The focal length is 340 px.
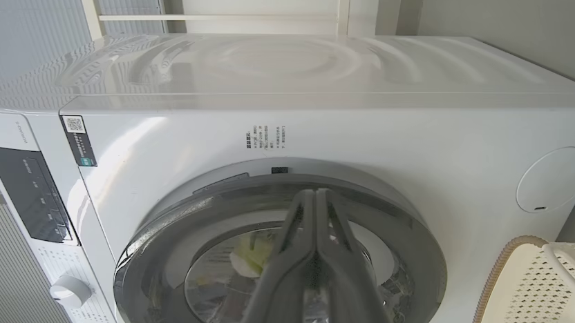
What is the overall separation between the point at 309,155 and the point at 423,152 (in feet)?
0.445

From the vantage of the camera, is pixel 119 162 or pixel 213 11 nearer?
pixel 119 162

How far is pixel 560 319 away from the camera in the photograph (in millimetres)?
484

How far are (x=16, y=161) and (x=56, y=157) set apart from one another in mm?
49

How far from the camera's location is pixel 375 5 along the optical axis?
101.8cm

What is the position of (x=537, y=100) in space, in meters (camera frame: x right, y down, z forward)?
(0.305, -0.074, 0.389)

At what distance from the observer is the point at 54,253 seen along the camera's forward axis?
0.466 m

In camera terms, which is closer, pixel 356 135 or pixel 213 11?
pixel 356 135

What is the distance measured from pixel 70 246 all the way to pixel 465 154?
0.516 meters

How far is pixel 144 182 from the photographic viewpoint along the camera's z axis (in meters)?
0.397

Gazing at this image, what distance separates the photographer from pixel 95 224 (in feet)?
1.417

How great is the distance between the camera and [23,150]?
0.378m

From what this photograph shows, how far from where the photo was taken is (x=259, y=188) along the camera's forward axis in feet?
1.158

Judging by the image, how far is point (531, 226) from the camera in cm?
46.8

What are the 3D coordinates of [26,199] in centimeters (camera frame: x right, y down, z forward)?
(-31.8, 4.6, 42.1)

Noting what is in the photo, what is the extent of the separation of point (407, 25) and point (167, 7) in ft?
2.315

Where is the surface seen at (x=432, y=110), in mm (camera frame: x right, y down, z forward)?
(163, -58, 368)

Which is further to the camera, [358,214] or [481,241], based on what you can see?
[481,241]

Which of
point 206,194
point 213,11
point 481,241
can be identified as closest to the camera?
point 206,194

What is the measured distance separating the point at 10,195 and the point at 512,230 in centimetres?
66.2

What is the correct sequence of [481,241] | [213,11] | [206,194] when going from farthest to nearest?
[213,11] → [481,241] → [206,194]

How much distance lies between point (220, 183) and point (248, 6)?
814 mm

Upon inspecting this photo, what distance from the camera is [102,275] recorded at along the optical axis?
1.566 ft
